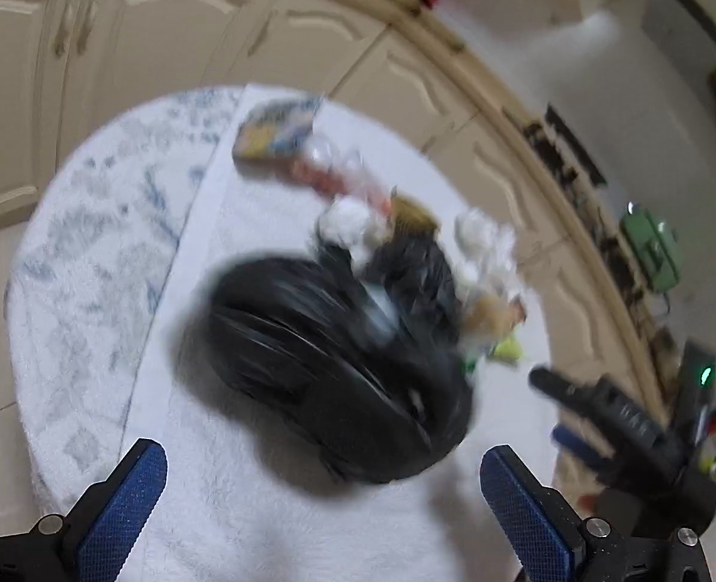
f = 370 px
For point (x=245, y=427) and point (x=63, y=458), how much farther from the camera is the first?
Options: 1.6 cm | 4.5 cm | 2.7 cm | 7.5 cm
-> 7.5 cm
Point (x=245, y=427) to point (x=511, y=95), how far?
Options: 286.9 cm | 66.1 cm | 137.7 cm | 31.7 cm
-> 137.7 cm
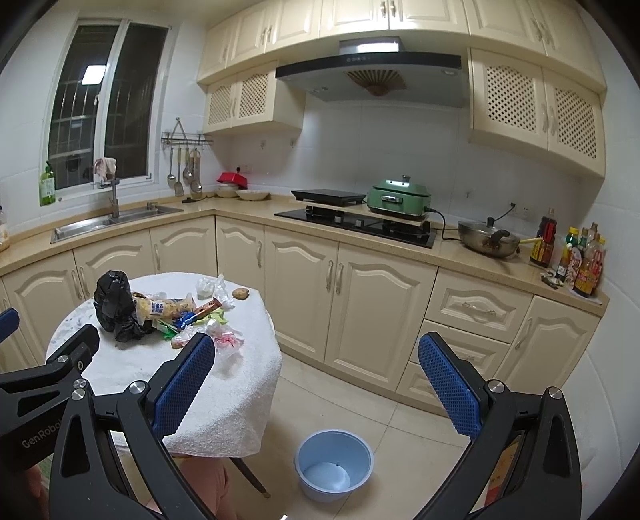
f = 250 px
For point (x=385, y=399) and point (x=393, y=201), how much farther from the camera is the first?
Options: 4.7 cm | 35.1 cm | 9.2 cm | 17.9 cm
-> 17.9 cm
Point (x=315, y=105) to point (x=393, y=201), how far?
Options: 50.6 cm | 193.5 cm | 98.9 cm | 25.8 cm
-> 98.9 cm
